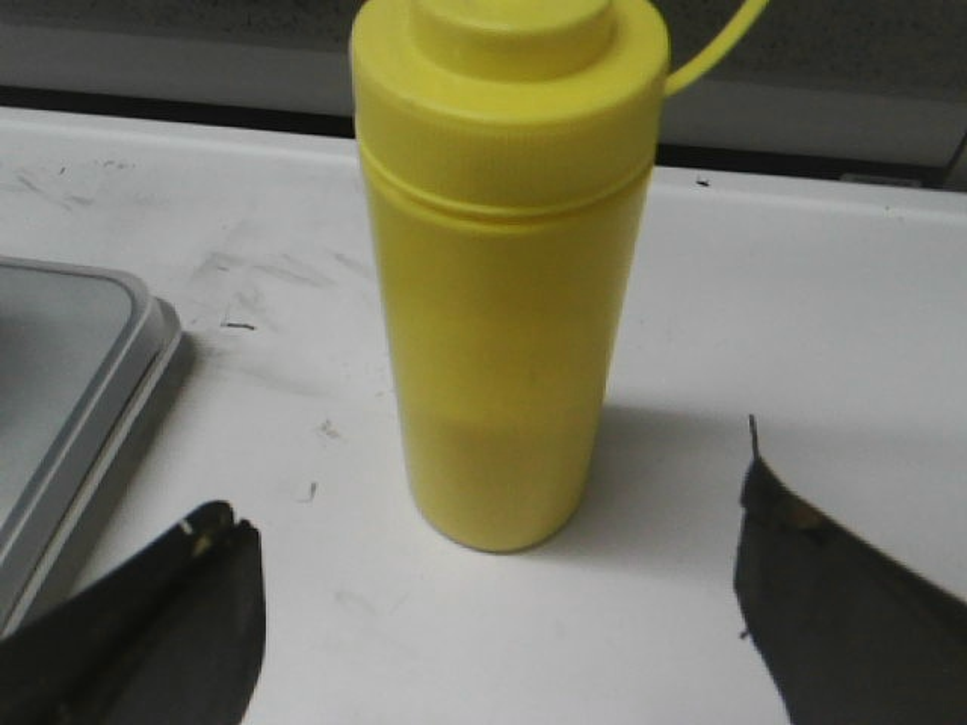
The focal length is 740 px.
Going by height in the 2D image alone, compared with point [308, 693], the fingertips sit higher.
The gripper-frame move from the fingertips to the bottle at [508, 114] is 0.2 centimetres to the right, 6.3 centimetres up and 3.4 centimetres forward.
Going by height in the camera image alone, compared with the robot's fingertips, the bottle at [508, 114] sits higher.
